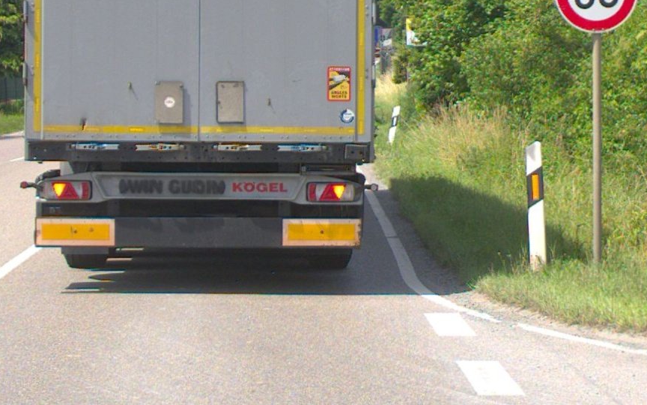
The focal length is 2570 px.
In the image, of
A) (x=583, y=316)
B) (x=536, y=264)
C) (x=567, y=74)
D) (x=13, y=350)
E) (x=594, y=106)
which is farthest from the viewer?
(x=567, y=74)

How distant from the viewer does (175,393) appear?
12.8m

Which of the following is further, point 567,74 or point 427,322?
point 567,74

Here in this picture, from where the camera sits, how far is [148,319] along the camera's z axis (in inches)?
669

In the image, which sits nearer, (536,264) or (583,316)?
(583,316)

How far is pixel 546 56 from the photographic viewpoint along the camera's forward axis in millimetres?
42413

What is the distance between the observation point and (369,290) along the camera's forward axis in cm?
1915

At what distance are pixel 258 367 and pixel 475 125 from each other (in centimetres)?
3877

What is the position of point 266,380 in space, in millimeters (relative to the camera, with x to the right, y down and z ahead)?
(-303, 931, 13571)

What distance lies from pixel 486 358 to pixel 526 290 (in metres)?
3.34

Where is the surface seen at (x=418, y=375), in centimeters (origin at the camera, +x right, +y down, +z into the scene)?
(51, 91, 1370)

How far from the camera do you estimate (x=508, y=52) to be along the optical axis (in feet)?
160

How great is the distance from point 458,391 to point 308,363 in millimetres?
1421

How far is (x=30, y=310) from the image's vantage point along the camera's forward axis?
57.4 ft

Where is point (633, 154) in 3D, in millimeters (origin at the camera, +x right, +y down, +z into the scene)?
(4181, -637, 34645)

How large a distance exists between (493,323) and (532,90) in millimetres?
31970

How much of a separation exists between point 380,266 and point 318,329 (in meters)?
5.35

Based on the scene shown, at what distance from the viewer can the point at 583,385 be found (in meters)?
13.4

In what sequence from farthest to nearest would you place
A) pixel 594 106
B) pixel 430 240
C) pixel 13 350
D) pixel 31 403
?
1. pixel 594 106
2. pixel 430 240
3. pixel 13 350
4. pixel 31 403

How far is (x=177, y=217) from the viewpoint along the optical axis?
759 inches

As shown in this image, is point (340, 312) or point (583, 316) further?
point (340, 312)

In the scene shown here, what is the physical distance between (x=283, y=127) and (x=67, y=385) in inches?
211

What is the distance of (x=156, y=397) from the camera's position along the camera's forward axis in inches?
504
